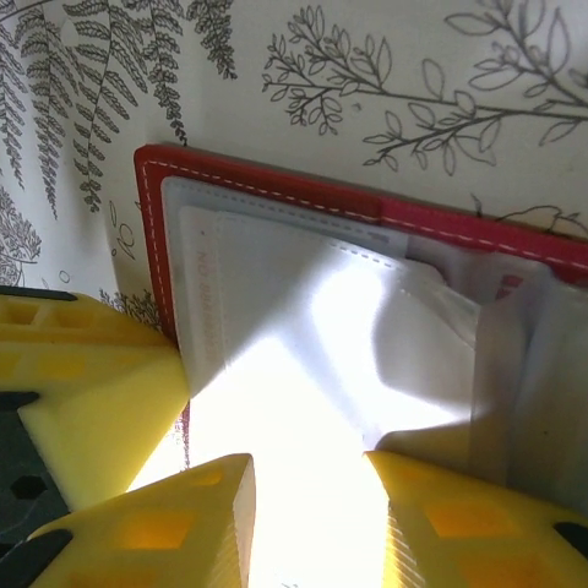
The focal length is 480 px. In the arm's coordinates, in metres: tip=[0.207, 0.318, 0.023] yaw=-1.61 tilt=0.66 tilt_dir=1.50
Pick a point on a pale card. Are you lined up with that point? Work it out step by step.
Pale card: at (206, 270)
Where the gripper would land, going straight down: (336, 451)
Error right in the image ~ -0.031 m
Error up in the image ~ 0.034 m
Image right, in the arm's axes = (cos(yaw), sin(yaw)) = (cos(-1.61), sin(-1.61)) = (-0.039, -0.999)
Image up, in the arm's axes = (-sin(yaw), cos(yaw)) = (0.999, -0.039)
Move = error right * image right + error up * image up = -0.031 * (-0.039, -0.999) + 0.034 * (0.999, -0.039) = (0.035, 0.030) m
Target = tip + move = (0.207, 0.318) + (0.035, 0.030) = (0.242, 0.348) m
Distance to move = sqrt(0.035**2 + 0.030**2) = 0.046 m
Lined up (within 0.02 m)? 0.046 >= 0.02, so no
